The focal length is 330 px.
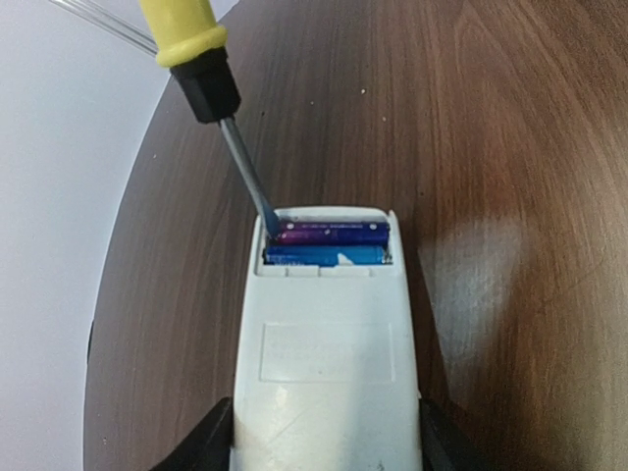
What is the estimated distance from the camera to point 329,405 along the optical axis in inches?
3.25

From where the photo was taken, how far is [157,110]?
0.59 metres

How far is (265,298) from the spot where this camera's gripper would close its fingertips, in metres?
0.04

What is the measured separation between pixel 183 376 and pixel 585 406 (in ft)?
0.76

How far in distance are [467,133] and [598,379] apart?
10.2 cm

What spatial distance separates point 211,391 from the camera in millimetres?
183

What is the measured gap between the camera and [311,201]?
0.17 metres

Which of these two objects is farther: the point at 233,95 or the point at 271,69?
the point at 271,69

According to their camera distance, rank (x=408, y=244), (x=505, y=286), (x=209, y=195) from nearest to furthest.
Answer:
(x=505, y=286), (x=408, y=244), (x=209, y=195)

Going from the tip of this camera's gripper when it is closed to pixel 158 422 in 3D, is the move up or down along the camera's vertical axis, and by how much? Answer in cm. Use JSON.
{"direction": "down", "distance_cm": 9.2}

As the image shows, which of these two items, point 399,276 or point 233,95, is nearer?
point 233,95

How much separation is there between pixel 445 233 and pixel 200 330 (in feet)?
0.56

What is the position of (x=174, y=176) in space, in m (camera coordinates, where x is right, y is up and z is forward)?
(-0.168, 0.079, 0.345)

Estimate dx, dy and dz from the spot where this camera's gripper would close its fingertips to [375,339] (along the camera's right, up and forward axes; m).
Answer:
(0.015, 0.025, 0.001)

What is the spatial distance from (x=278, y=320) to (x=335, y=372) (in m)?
0.02

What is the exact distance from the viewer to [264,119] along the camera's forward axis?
0.780 ft

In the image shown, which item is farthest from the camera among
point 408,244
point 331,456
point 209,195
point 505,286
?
point 209,195

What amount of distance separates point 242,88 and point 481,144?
0.25 meters

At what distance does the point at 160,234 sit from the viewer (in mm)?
320

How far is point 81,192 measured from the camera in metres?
0.51

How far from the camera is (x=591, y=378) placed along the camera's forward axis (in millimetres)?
69

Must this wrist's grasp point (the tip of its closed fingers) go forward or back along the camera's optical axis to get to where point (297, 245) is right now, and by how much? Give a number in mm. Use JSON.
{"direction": "forward", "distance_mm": 26}

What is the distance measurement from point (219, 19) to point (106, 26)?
1.008 ft

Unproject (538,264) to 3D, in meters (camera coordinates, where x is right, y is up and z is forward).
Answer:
(0.069, -0.006, 0.091)

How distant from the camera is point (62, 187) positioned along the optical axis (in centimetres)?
47.8

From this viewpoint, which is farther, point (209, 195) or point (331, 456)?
point (209, 195)

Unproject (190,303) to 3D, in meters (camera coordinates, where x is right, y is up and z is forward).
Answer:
(-0.097, -0.043, 0.229)
